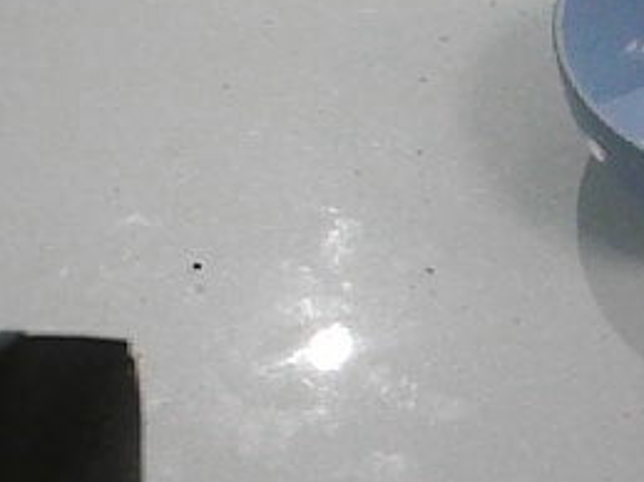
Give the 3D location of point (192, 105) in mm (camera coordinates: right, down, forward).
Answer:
(-48, -51, 462)

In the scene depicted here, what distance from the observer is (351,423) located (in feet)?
1.235

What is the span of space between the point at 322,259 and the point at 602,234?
3.77 inches

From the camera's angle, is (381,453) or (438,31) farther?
(438,31)

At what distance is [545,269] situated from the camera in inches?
15.85

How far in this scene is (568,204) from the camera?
41.8cm

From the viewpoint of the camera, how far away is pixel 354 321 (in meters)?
0.398

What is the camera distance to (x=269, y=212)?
0.428m

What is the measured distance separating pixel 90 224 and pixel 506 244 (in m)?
0.143

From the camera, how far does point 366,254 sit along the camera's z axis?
0.413 m

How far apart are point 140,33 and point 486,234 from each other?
0.550 feet

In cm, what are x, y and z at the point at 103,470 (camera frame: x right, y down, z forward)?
(-1.8, 1.9, 10.6)

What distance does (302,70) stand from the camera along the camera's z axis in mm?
468

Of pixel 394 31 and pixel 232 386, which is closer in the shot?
pixel 232 386

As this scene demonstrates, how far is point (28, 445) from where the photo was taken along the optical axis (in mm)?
99

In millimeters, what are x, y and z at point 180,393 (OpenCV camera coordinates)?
(-43, 47, 388)

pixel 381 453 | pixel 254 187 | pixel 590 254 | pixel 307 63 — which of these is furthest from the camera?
pixel 307 63

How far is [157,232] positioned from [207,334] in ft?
0.153

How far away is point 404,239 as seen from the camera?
41.5cm

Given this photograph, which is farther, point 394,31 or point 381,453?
point 394,31

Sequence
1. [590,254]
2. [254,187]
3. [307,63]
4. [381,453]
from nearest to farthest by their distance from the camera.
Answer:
[381,453] < [590,254] < [254,187] < [307,63]

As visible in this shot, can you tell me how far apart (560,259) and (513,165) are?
44mm

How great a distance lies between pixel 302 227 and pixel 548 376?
10.0 centimetres
